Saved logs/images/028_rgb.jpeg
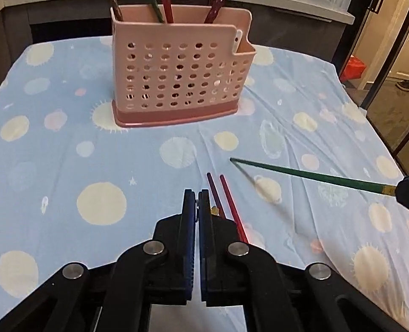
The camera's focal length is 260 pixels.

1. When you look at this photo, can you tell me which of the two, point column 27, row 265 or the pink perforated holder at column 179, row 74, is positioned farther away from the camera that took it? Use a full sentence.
When point column 27, row 265 and the pink perforated holder at column 179, row 74 are compared by camera distance, the farther is the pink perforated holder at column 179, row 74.
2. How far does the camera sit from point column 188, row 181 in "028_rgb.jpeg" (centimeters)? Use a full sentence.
The camera is separated from point column 188, row 181 in "028_rgb.jpeg" by 29.8 centimeters.
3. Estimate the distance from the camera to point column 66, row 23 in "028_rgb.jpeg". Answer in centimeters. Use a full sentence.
The camera is separated from point column 66, row 23 in "028_rgb.jpeg" by 64.4 centimeters.
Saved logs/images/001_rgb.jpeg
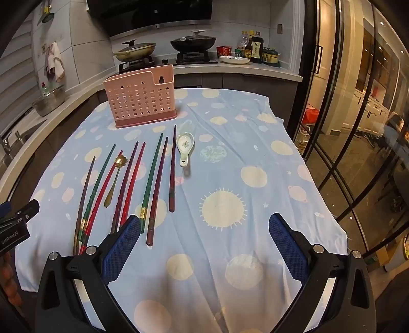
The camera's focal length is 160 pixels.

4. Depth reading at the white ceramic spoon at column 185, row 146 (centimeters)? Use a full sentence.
The camera's distance to the white ceramic spoon at column 185, row 146 comes out to 31.9 centimeters.
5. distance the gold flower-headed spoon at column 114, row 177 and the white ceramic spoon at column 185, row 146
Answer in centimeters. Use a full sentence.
Taking depth into account, the gold flower-headed spoon at column 114, row 177 and the white ceramic spoon at column 185, row 146 are 15.4 centimeters apart.
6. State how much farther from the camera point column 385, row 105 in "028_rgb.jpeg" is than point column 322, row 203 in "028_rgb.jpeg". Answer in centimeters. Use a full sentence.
Depth-wise, point column 385, row 105 in "028_rgb.jpeg" exceeds point column 322, row 203 in "028_rgb.jpeg" by 182.6 centimeters.
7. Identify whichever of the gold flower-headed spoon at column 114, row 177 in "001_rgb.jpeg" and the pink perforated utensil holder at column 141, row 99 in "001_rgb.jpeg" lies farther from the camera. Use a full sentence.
Checking the gold flower-headed spoon at column 114, row 177 in "001_rgb.jpeg" against the pink perforated utensil holder at column 141, row 99 in "001_rgb.jpeg", the farther from the camera turns out to be the pink perforated utensil holder.
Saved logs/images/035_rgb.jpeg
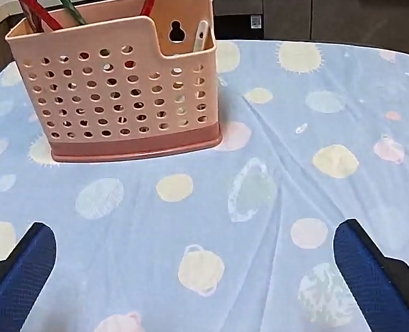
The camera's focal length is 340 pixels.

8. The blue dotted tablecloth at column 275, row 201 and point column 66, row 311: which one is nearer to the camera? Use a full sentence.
Between the blue dotted tablecloth at column 275, row 201 and point column 66, row 311, the lens is nearest to point column 66, row 311.
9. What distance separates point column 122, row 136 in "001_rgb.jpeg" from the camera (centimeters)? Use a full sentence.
Relative to the camera, point column 122, row 136 in "001_rgb.jpeg" sits at a depth of 35.8 centimeters.
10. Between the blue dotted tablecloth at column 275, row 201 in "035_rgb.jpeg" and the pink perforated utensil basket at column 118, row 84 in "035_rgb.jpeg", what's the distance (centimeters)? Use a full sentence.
The direct distance between the blue dotted tablecloth at column 275, row 201 in "035_rgb.jpeg" and the pink perforated utensil basket at column 118, row 84 in "035_rgb.jpeg" works out to 16.8 centimeters.
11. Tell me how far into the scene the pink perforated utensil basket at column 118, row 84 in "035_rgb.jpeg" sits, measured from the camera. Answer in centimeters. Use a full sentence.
The pink perforated utensil basket at column 118, row 84 in "035_rgb.jpeg" is at a depth of 28.5 centimeters.
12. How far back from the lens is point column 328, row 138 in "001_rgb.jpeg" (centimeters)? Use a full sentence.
The estimated depth of point column 328, row 138 in "001_rgb.jpeg" from the camera is 172.5 centimeters.
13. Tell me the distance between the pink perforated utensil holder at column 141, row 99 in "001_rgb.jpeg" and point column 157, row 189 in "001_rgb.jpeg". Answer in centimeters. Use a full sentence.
Between the pink perforated utensil holder at column 141, row 99 in "001_rgb.jpeg" and point column 157, row 189 in "001_rgb.jpeg", the distance is 25.1 centimeters.
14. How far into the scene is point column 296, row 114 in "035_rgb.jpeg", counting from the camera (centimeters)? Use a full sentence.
Point column 296, row 114 in "035_rgb.jpeg" appears at a camera distance of 37.2 centimeters.
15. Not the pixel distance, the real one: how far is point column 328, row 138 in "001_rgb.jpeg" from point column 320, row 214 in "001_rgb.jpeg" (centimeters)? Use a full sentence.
Between point column 328, row 138 in "001_rgb.jpeg" and point column 320, row 214 in "001_rgb.jpeg", the distance is 225.6 centimeters.
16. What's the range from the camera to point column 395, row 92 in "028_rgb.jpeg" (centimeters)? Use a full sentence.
The estimated depth of point column 395, row 92 in "028_rgb.jpeg" from the camera is 235.7 centimeters.
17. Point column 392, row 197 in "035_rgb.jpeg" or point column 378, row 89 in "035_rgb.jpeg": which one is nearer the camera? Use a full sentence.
From the camera's viewpoint, the closer of point column 392, row 197 in "035_rgb.jpeg" and point column 378, row 89 in "035_rgb.jpeg" is point column 392, row 197 in "035_rgb.jpeg".
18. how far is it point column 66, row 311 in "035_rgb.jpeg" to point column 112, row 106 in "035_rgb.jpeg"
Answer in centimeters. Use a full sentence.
Between point column 66, row 311 in "035_rgb.jpeg" and point column 112, row 106 in "035_rgb.jpeg", the distance is 18.1 centimeters.
